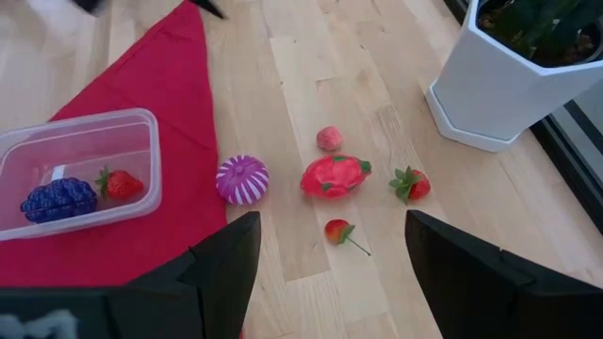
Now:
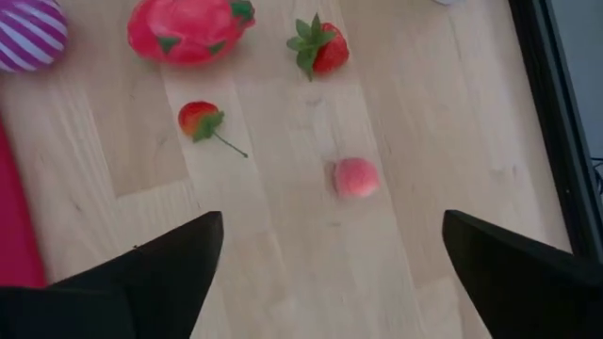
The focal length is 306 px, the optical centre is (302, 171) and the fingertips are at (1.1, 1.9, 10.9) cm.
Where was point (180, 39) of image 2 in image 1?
[332, 184]
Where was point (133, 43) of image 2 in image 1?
[303, 188]
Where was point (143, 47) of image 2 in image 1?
[310, 189]
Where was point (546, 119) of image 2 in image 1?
out of view
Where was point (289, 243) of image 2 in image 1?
[403, 324]
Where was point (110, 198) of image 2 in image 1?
[282, 282]
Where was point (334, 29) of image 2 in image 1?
[420, 173]
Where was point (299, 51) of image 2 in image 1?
[397, 188]
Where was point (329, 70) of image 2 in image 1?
[418, 198]
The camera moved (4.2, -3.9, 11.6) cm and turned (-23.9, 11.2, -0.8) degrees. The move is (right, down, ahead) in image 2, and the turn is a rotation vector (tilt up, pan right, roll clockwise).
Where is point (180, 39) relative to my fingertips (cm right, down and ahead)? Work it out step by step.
Same point in image 1: (332, 184)
Lens distortion: small
With the camera's turn undone = (332, 184) rotated by (23.9, -11.2, 0.8) degrees = (272, 50)
Disparity in x = 272 - 180 = 92 px
Pixels from centre = 272 - 302 = -30 px
Depth = (focal length * move right - pixels from centre * move ahead) / disparity = (306 * 4.2 - (-30) * 11.6) / 92 = (1285.2 - (-348)) / 92 = 1633.2 / 92 = 17.8 cm
Right of the camera ~ -7.2 cm
Down from the camera ~ -7.8 cm
Offset = (right, down, depth) - fingertips = (-7.2, -7.8, 17.8) - (1.1, 1.9, 10.9) = (-8.3, -9.7, 6.9) cm
Would the fingertips close on that exact spot? no
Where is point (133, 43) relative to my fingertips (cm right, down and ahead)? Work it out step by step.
Same point in image 1: (303, 188)
Lens distortion: small
With the camera's turn undone = (303, 188) rotated by (23.9, -11.2, 0.8) degrees = (240, 53)
Disparity in x = 240 - 133 = 107 px
Pixels from centre = 240 - 302 = -62 px
Depth = (focal length * move right - pixels from centre * move ahead) / disparity = (306 * 4.2 - (-62) * 11.6) / 107 = (1285.2 - (-719.2)) / 107 = 2004.4 / 107 = 18.7 cm
Right of the camera ~ -10.4 cm
Down from the camera ~ -8.0 cm
Offset = (right, down, depth) - fingertips = (-10.4, -8.0, 18.7) - (1.1, 1.9, 10.9) = (-11.5, -9.9, 7.8) cm
Would the fingertips close on that exact spot? no
